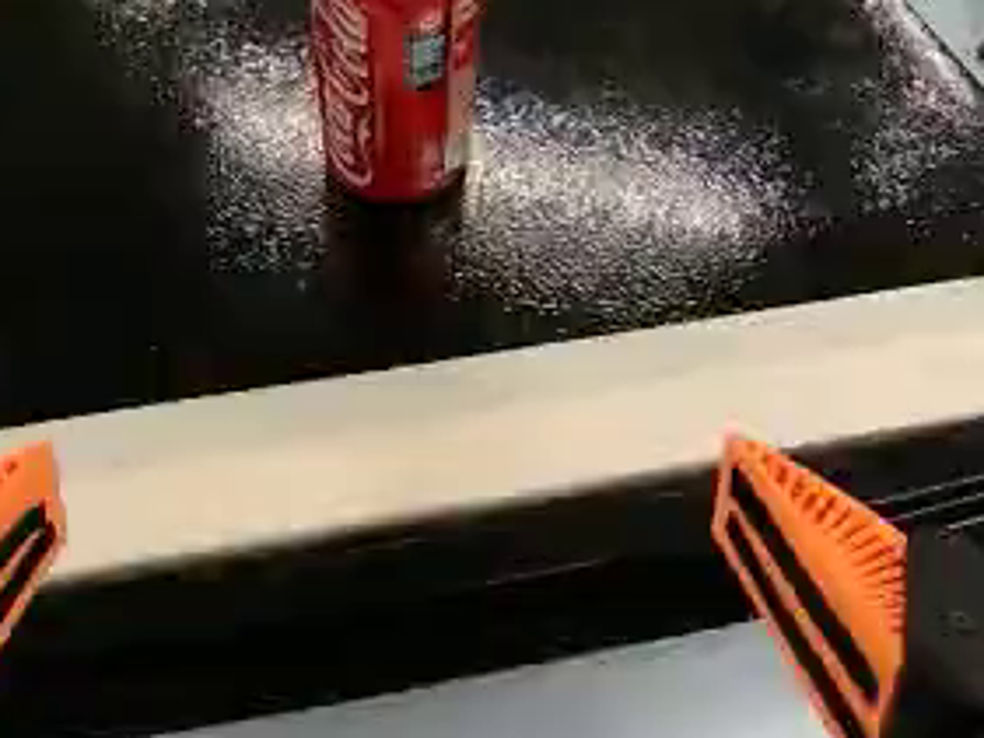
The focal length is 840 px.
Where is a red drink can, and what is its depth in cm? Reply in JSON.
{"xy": [400, 36], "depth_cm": 26.2}
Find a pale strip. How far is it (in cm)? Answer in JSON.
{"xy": [523, 421], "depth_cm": 26.9}
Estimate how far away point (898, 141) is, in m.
0.348
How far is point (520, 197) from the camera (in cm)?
32.9
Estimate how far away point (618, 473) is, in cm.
25.9
